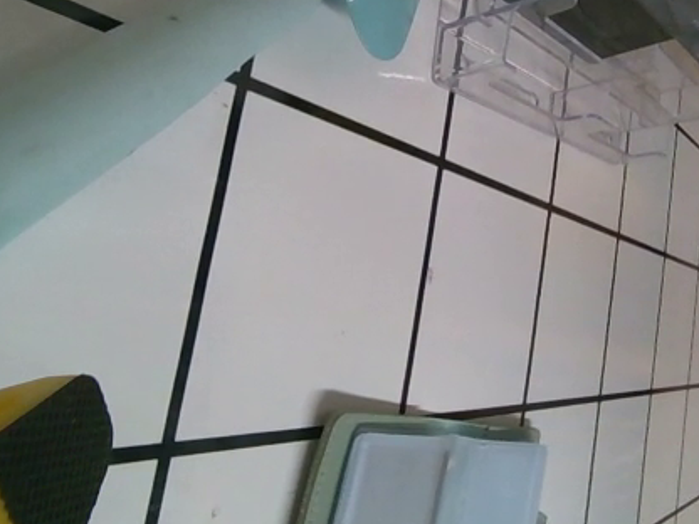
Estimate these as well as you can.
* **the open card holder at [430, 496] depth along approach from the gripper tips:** 10 cm
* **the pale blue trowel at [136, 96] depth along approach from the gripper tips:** 6 cm
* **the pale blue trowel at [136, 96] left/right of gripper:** Left
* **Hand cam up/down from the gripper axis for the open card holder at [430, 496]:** Down
